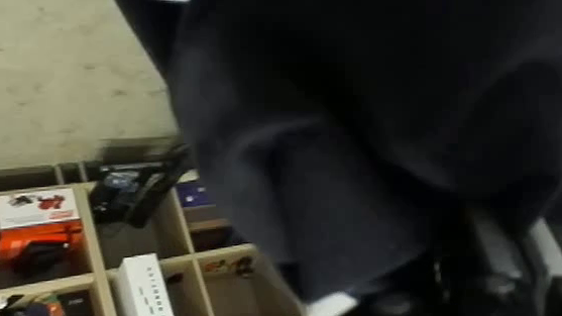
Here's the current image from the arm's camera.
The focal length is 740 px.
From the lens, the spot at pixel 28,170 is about 306.7 cm away.
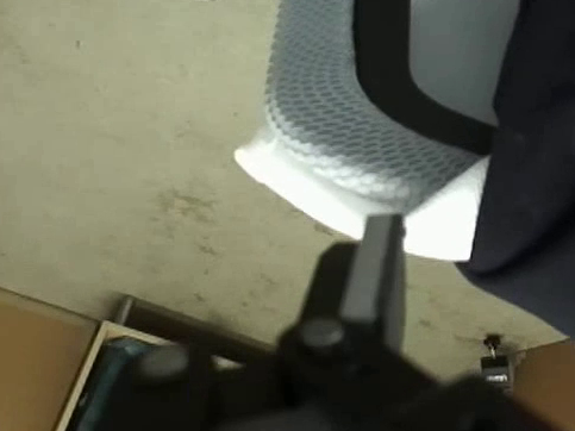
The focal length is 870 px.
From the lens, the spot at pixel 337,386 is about 10.8 cm away.
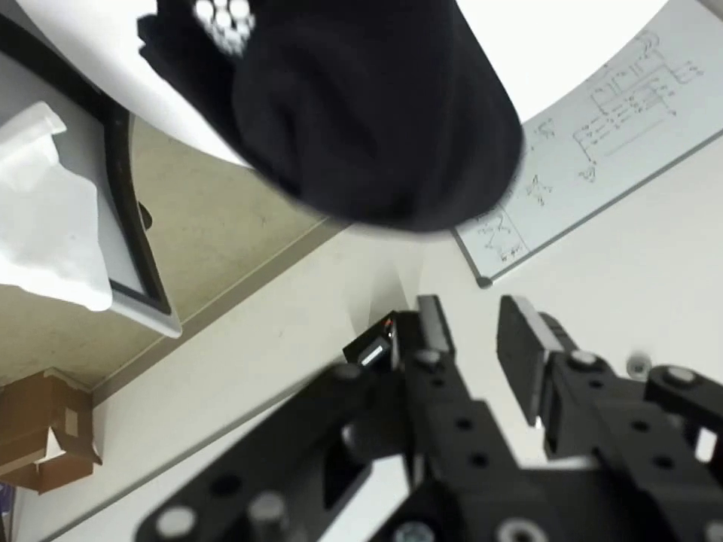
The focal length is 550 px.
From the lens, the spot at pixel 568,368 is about 12.3 cm away.
